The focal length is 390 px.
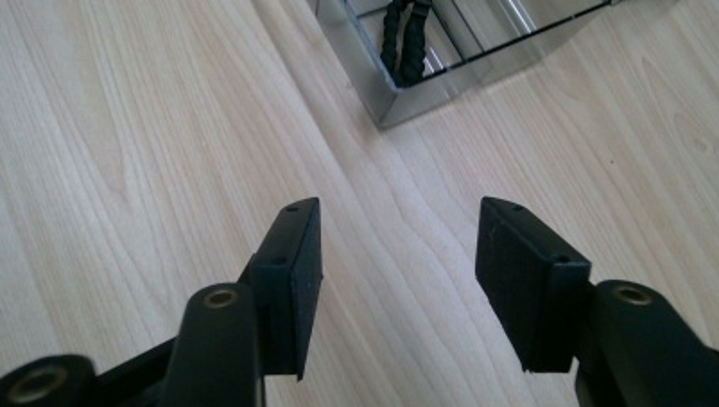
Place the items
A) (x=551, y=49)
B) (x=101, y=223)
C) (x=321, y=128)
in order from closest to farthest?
(x=101, y=223) → (x=321, y=128) → (x=551, y=49)

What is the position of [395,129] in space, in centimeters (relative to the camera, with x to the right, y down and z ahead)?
(1.8, -3.7, 19.6)

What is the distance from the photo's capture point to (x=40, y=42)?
17.2 cm

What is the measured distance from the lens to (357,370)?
16.8 cm

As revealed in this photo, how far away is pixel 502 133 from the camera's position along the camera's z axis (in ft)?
0.68

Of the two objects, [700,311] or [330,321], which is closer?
[330,321]

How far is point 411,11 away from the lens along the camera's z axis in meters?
0.21

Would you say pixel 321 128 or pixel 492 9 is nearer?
pixel 321 128

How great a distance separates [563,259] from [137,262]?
15.7 centimetres

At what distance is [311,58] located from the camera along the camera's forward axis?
19.5 centimetres

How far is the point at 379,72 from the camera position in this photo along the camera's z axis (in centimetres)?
15.8

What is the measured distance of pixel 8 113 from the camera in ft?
0.54

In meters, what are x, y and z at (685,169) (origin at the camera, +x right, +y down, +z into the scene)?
(0.196, -0.020, 0.228)

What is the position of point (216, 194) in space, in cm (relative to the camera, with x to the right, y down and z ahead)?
(-6.3, -0.4, 17.2)

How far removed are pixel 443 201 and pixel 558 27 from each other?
0.313 feet

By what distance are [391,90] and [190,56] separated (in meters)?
0.10

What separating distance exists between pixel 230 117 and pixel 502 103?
143 millimetres

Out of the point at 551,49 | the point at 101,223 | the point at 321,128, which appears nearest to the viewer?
the point at 101,223

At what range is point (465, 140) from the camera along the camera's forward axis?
0.665 feet

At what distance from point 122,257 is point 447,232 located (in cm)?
14.2

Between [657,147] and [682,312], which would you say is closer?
[682,312]

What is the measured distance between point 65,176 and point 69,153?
0.033ft

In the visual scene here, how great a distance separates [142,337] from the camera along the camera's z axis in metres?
0.15
